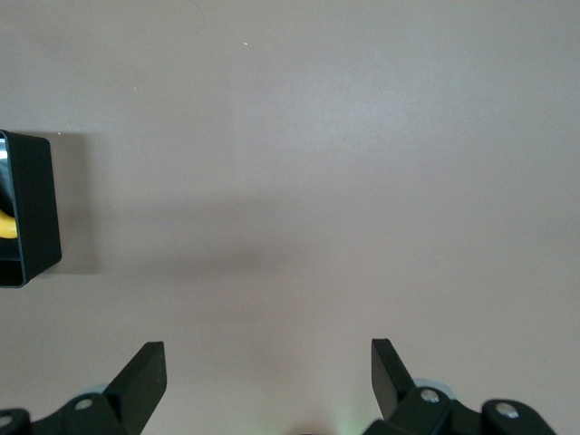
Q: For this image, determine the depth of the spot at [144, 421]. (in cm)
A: 12.7 centimeters
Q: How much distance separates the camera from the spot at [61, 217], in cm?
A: 62.6 centimeters
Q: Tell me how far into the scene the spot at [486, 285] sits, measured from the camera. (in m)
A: 0.632 meters
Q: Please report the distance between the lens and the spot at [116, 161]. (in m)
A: 0.605 meters
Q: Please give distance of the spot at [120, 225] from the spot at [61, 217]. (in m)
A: 0.108 meters
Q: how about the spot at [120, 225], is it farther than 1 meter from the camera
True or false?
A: false
